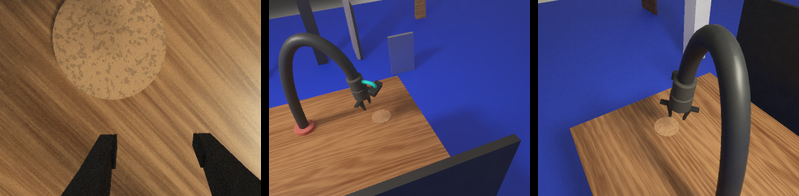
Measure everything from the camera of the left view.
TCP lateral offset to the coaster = 28 mm to the left
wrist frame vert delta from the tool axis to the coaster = 28 mm up
